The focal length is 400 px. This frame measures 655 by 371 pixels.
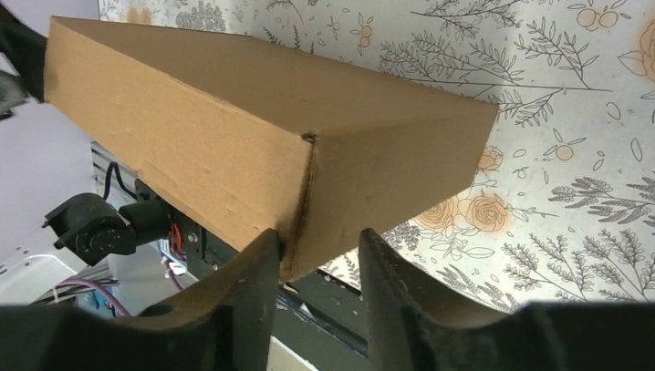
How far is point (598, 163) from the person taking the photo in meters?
0.231

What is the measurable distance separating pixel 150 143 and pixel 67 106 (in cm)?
11.6

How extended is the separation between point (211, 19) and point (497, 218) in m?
0.365

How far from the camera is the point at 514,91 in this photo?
253mm

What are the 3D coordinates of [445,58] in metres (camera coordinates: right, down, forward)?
(0.083, -0.089, 0.277)

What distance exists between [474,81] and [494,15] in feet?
0.139

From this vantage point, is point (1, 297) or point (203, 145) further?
point (1, 297)

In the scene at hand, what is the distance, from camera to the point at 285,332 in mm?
464

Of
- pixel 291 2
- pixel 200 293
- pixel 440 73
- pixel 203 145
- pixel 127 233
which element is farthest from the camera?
pixel 127 233

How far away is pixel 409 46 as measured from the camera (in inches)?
11.54

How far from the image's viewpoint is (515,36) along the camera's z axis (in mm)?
245

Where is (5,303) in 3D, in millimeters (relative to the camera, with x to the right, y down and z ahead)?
(-381, 139, 454)

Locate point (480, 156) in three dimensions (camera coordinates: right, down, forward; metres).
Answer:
(0.105, -0.020, 0.272)

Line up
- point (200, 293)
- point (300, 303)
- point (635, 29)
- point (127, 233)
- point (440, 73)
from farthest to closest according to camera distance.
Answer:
point (127, 233)
point (300, 303)
point (440, 73)
point (635, 29)
point (200, 293)

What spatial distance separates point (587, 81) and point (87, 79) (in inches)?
11.72

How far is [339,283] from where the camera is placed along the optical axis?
1.290 feet

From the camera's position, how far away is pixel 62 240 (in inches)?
18.63

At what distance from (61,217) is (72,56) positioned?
325 millimetres

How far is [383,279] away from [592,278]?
22.0cm

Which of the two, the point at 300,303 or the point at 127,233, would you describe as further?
the point at 127,233

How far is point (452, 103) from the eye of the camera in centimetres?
23.6

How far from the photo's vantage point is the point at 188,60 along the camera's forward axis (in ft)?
0.701

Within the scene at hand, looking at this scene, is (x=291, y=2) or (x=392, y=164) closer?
(x=392, y=164)
